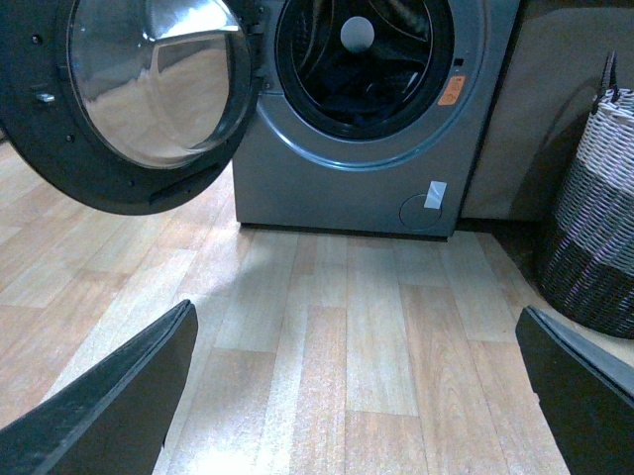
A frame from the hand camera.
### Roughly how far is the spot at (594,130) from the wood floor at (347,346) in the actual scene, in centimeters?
66.7

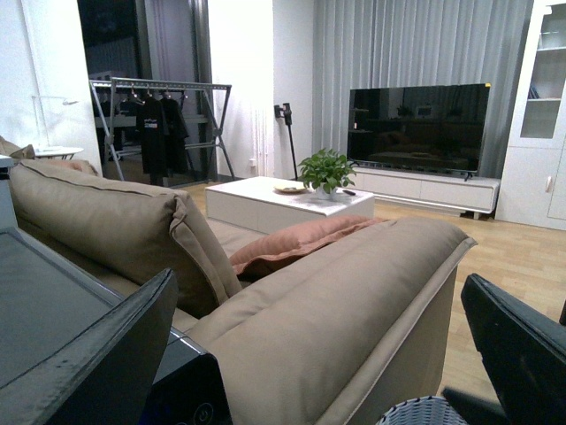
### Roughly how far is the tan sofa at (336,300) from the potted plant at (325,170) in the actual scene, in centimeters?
198.8

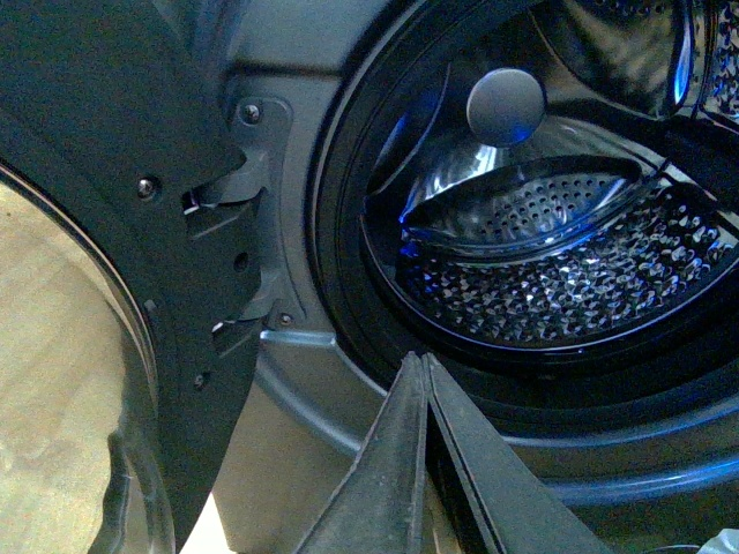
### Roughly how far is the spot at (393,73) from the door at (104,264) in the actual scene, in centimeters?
15.7

